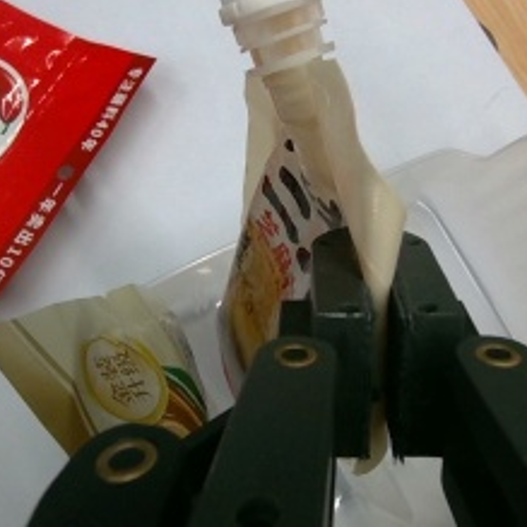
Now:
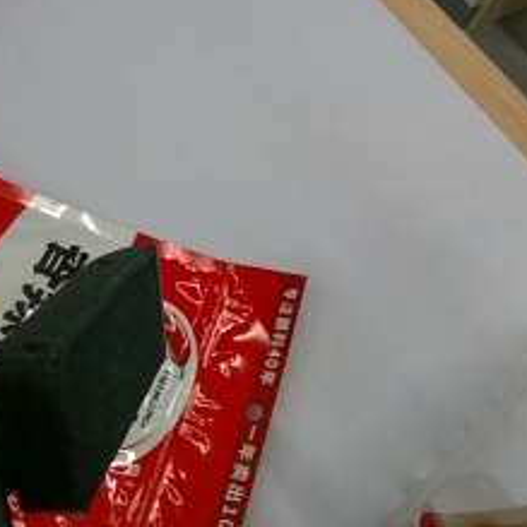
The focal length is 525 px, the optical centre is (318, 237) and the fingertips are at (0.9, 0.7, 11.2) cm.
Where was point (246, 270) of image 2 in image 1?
[97, 47]
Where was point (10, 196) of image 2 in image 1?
out of view
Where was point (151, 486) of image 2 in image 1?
out of view
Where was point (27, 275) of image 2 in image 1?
out of view
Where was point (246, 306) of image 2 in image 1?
[88, 79]
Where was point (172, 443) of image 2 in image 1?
out of view
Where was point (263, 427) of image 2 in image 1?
[70, 186]
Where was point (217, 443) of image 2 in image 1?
[21, 193]
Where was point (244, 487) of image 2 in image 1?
[34, 234]
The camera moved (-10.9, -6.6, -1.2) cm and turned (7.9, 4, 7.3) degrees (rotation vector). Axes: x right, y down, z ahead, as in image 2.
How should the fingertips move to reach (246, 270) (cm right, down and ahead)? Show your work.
Match in image 1: (97, 47)
Lens distortion: small
Corrected for the turn = (97, 47) rotated by (-7.9, -4, -7.3) degrees = (43, 152)
Shift in x = 43 - 246 = -203 px
Pixels from centre = 43 - 318 = -275 px
Depth = (focal length * move right - pixels from centre * move ahead) / shift = (525 * (-10.9) - (-275) * (-1.2)) / (-203) = (-5722.5 - 330) / (-203) = -6052.5 / (-203) = 29.8 cm
Right of the camera = (x - centre x) * depth / focal length = (246 - 318) * 29.8 / 525 = -4.1 cm
Down from the camera = (y - centre y) * depth / focal length = (270 - 237) * 29.8 / 525 = 1.9 cm
Offset = (right, down, depth) - fingertips = (-4.1, 1.9, 29.8) - (0.9, 0.7, 11.2) = (-5.0, 1.2, 18.6) cm
Between the fingers? no
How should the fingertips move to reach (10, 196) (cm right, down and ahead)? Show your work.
Match in image 1: out of view, so can't triangulate
Depth by eye ≈ 27.6 cm
Right of the camera ≈ -16.4 cm
Down from the camera ≈ -2.2 cm
Offset = (right, down, depth) - fingertips = (-16.4, -2.2, 27.6) - (0.9, 0.7, 11.2) = (-17.3, -2.9, 16.4) cm
Between the fingers? no
